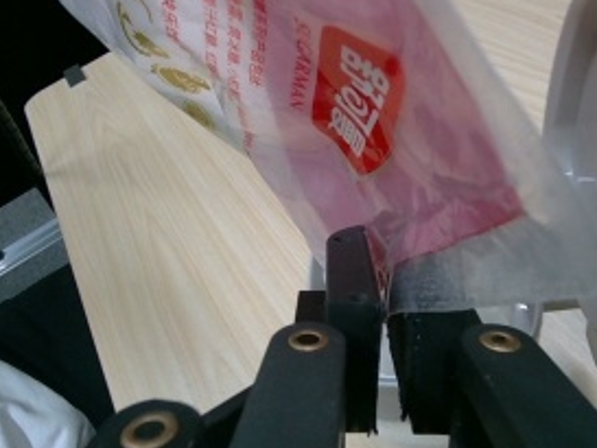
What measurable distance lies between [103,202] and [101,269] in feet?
0.25

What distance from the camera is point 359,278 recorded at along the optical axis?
0.09 m

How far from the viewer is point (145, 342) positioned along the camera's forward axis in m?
0.31

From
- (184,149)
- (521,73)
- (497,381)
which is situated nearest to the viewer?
(497,381)

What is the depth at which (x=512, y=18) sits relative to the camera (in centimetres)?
39.3

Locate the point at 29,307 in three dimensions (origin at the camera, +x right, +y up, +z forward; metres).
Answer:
(-0.255, -0.080, 0.470)

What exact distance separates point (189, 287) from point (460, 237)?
0.26 m

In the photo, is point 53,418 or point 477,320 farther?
point 53,418

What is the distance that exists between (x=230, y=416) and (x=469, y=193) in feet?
0.17

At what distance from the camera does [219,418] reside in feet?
0.22

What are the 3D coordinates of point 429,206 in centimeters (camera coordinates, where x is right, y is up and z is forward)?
(2.5, 0.3, 8.9)

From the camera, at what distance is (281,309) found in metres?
0.29

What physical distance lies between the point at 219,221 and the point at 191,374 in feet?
0.38

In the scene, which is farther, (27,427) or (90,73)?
(90,73)

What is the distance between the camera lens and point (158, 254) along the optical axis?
0.35m

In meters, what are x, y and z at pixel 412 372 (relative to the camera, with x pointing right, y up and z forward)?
(0.019, -0.025, 0.077)

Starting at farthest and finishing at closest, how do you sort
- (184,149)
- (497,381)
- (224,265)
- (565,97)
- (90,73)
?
(90,73) > (184,149) > (224,265) > (565,97) > (497,381)

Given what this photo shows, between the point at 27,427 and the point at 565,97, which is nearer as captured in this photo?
the point at 565,97

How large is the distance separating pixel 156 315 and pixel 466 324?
10.58 inches

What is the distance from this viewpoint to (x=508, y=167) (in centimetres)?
7.5

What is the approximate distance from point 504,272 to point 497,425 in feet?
0.11

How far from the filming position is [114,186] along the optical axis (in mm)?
420

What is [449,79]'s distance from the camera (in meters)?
0.08
